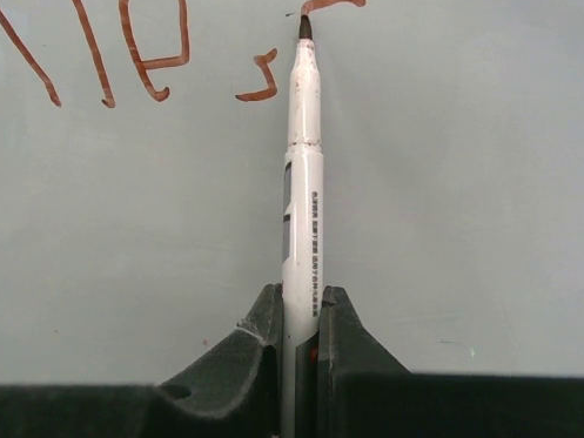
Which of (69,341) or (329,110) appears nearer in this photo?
(329,110)

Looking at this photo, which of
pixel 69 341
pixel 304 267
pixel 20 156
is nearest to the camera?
pixel 304 267

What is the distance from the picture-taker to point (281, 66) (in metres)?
0.140

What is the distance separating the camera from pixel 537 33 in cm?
12.6

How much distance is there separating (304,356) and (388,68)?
0.079m

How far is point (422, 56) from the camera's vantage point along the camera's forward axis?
13.4 cm

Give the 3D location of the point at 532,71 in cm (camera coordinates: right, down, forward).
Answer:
(6.4, -3.9, 13.2)

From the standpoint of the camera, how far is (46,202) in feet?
0.608

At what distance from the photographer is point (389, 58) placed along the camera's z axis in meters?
0.135

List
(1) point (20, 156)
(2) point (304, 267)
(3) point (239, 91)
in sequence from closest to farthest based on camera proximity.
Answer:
(2) point (304, 267) < (3) point (239, 91) < (1) point (20, 156)

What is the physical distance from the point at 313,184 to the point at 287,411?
2.26 inches

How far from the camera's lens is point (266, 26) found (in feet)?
0.439

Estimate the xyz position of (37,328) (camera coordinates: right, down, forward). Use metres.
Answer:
(-0.115, 0.050, 0.238)

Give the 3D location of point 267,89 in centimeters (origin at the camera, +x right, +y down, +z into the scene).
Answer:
(-0.7, -3.6, 14.5)

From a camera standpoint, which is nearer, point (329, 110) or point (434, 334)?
point (329, 110)

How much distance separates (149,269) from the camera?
20.3 centimetres

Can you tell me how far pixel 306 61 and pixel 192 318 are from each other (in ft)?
0.426

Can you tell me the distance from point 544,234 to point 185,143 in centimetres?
12.2

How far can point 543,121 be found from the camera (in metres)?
0.141

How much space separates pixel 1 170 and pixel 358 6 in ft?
0.424

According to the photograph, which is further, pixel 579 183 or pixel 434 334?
pixel 434 334

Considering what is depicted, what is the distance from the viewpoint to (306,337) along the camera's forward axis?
110 mm

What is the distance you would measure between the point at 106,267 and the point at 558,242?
0.169 m
